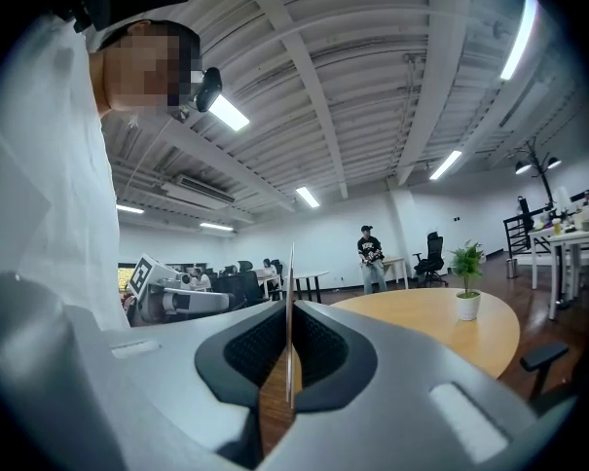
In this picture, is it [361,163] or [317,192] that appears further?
[317,192]

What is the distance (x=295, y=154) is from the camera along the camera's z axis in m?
2.615

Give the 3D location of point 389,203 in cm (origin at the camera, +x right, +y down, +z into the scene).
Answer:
(286.2, -93.3, 389.7)

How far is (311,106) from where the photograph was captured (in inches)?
62.79

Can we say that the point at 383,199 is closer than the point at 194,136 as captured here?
No

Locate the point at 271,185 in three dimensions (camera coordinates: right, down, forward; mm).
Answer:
(-603, -1293, 3635)

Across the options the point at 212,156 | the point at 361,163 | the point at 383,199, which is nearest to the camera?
the point at 212,156

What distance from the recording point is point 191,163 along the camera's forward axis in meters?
2.254

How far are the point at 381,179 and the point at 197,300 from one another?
512.7cm

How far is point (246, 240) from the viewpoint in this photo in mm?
5736

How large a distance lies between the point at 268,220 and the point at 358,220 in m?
3.184

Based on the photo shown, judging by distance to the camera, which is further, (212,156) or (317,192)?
(317,192)

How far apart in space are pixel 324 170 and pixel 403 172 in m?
2.048

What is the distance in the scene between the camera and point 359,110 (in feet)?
5.512

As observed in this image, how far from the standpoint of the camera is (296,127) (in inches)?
77.78

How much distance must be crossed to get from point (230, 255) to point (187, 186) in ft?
13.447

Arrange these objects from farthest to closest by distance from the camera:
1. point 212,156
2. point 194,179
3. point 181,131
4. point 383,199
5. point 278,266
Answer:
point 278,266
point 383,199
point 194,179
point 212,156
point 181,131

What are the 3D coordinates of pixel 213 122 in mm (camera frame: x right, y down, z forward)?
(-1131, -1576, 1576)

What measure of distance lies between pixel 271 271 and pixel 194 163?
333.7 cm

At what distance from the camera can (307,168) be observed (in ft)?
10.336

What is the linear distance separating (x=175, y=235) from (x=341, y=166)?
5750 millimetres

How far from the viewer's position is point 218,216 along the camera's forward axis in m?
5.295

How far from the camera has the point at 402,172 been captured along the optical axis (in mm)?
3100
